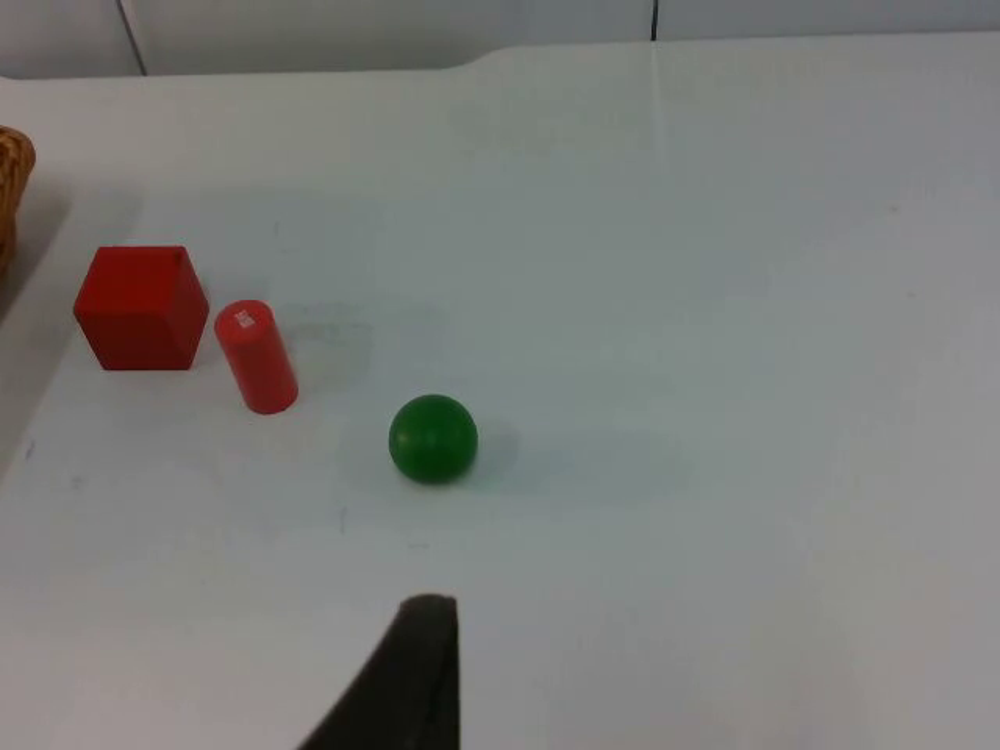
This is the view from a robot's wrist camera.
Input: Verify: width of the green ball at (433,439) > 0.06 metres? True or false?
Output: False.
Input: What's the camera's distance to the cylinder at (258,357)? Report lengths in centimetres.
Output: 47.1 centimetres.
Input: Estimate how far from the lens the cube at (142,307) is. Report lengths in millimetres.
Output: 492 millimetres.
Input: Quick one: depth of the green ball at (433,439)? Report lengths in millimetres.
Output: 448 millimetres.
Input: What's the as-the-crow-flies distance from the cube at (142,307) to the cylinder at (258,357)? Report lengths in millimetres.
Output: 72 millimetres.
